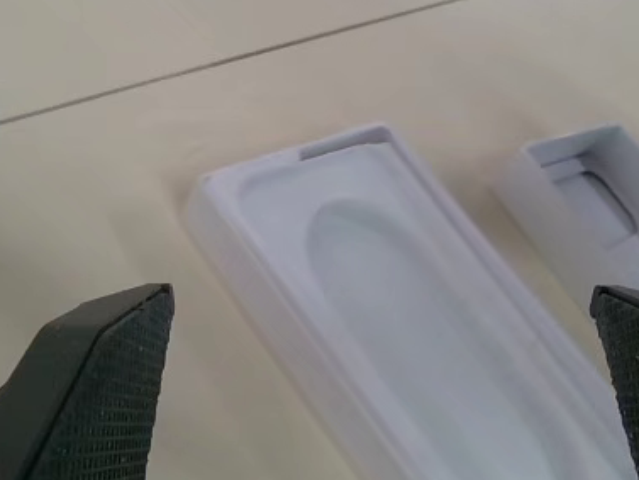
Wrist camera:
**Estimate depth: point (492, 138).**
31.9 cm.

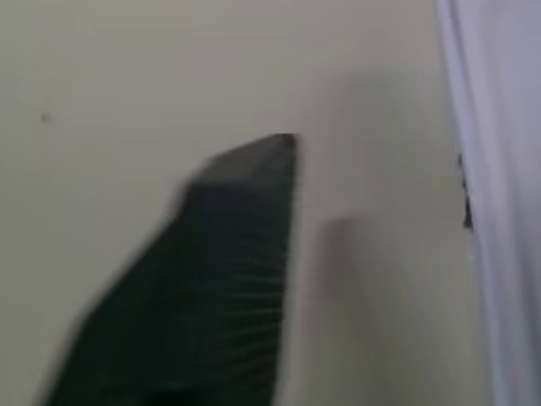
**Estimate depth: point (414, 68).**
11.1 cm.

